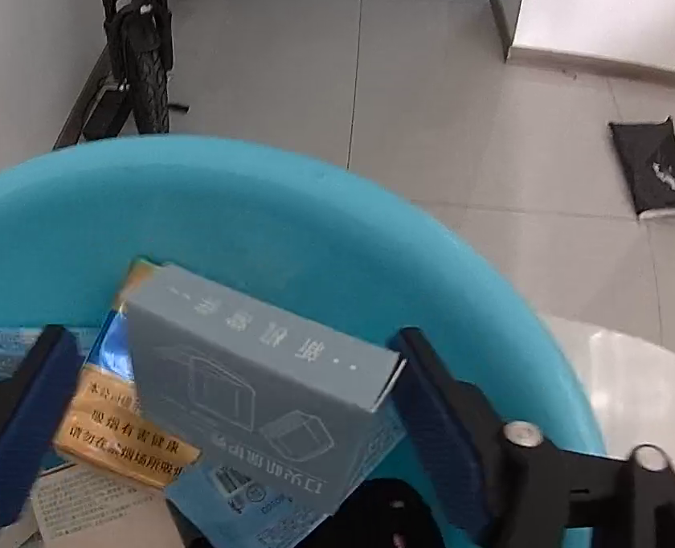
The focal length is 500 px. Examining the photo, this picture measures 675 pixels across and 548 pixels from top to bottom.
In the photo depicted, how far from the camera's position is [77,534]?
0.15m

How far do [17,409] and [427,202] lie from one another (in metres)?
1.09

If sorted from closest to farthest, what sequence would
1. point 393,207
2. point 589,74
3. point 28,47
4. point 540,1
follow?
point 393,207 < point 28,47 < point 540,1 < point 589,74

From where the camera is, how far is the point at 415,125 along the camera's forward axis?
3.977ft

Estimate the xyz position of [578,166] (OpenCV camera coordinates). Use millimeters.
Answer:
(634, -245, 1144)

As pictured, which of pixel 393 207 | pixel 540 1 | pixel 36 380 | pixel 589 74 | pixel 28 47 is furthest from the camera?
pixel 589 74

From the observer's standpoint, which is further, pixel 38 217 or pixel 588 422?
pixel 38 217

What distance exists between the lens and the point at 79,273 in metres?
0.19

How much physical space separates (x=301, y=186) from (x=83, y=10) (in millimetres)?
1438

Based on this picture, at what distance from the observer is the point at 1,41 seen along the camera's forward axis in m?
0.86

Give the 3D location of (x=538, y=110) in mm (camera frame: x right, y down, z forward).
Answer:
(568, -415, 1220)

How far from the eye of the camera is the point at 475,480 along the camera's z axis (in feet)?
0.24

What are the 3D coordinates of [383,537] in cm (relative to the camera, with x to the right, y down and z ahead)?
(1.9, 8.7, 14.7)

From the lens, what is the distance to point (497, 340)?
0.440ft

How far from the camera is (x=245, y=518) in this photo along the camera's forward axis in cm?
13.7

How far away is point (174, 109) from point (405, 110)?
2.078 ft

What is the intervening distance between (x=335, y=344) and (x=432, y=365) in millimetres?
20

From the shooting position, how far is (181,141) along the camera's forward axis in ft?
0.53

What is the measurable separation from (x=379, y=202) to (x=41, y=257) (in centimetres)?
13.6

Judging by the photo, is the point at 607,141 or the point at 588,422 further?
the point at 607,141

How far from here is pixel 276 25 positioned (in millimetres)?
1403

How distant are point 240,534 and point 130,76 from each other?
1.13 m

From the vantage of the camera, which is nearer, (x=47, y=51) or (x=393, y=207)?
(x=393, y=207)
